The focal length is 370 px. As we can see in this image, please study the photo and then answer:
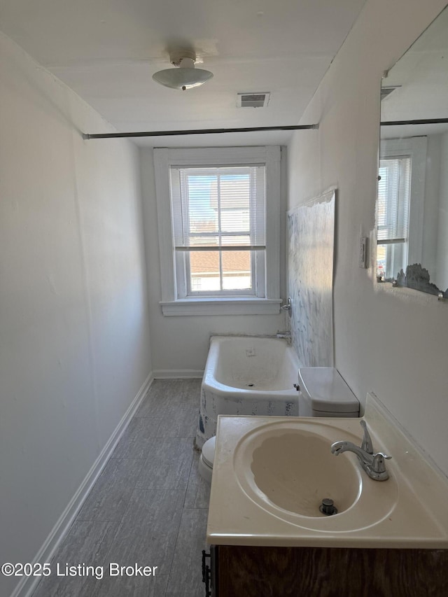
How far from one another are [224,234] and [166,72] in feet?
6.85

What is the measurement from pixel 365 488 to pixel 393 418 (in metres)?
0.25

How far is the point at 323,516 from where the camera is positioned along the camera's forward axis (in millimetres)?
1151

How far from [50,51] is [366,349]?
6.08 ft

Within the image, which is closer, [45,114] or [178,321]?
[45,114]

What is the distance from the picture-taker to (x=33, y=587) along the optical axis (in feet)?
5.11

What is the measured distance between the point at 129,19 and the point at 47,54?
0.49 metres

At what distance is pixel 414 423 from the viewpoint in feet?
3.44

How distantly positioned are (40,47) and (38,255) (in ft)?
2.93

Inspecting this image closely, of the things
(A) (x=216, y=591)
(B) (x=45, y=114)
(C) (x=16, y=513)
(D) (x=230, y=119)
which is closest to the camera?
(A) (x=216, y=591)

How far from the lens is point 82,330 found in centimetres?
213

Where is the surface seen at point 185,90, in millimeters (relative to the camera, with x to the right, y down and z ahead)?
(-218, -1191, 2133)

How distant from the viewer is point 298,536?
86 cm

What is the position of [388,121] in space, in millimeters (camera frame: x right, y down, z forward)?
(518, -556, 1170)

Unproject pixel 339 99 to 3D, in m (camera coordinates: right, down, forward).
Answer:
(0.54, -0.92, 1.73)

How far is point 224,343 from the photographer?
351 centimetres

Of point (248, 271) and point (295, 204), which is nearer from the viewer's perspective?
point (295, 204)

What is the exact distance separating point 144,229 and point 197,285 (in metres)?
0.75

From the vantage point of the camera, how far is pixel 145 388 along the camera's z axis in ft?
11.5

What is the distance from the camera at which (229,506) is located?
95 centimetres

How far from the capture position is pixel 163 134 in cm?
220

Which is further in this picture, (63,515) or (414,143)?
(63,515)

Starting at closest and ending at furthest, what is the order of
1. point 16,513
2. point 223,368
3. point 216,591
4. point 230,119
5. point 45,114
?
point 216,591 < point 16,513 < point 45,114 < point 230,119 < point 223,368
